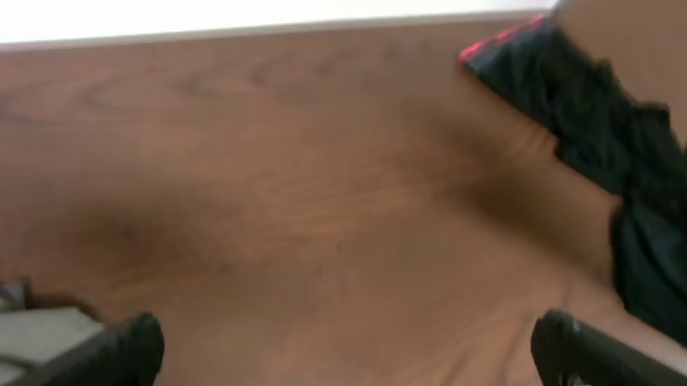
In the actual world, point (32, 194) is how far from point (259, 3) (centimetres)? 37.8 cm
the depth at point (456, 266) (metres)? 0.476 m
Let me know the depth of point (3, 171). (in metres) 0.379 m
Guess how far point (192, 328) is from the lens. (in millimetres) 355 mm
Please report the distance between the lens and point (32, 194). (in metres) 0.376 m
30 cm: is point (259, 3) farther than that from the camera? yes
